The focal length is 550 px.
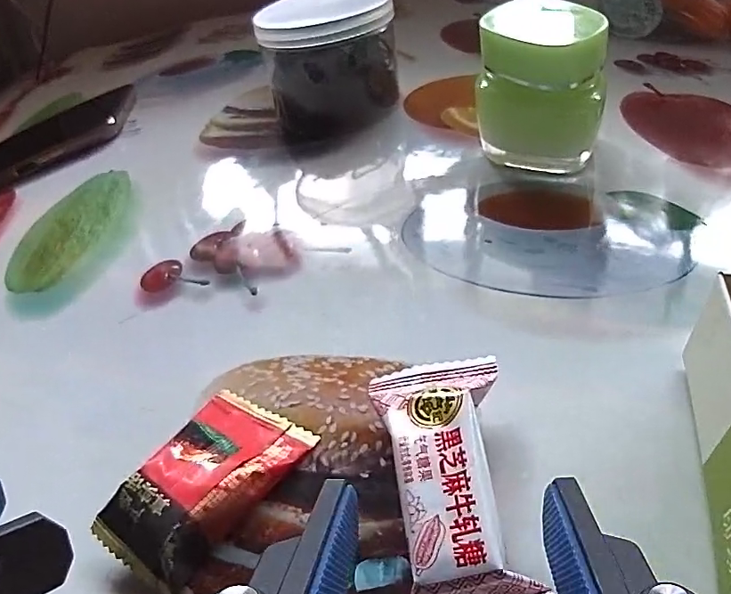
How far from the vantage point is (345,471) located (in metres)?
0.142

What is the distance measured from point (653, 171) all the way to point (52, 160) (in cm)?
35.0

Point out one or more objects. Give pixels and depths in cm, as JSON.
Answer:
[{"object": "red-and-black snack packet", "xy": [210, 489], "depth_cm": 13.0}, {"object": "pink-and-white candy packet", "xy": [450, 502], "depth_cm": 11.3}, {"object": "green-and-white box", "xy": [722, 422], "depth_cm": 10.9}, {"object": "green jar", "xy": [542, 79], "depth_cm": 18.6}, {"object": "white lid", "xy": [325, 16], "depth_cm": 23.2}]

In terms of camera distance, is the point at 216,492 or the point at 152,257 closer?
the point at 216,492

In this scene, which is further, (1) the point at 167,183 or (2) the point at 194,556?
(1) the point at 167,183

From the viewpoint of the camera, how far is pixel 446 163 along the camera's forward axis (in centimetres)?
23.2

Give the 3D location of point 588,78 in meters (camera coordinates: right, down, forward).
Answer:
(0.083, -0.087, 0.188)

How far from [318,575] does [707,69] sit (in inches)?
13.94

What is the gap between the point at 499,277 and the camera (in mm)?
181

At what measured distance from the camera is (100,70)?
1.449 ft

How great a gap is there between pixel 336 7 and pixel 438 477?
0.219m

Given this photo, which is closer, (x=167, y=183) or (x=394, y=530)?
(x=394, y=530)

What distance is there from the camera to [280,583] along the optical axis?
8.1 cm

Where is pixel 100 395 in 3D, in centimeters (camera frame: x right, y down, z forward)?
(-9.5, 3.2, 17.6)

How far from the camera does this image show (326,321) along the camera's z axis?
18.0 centimetres

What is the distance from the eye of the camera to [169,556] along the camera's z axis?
4.62 inches

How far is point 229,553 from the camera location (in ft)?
0.428

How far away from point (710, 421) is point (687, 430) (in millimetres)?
13
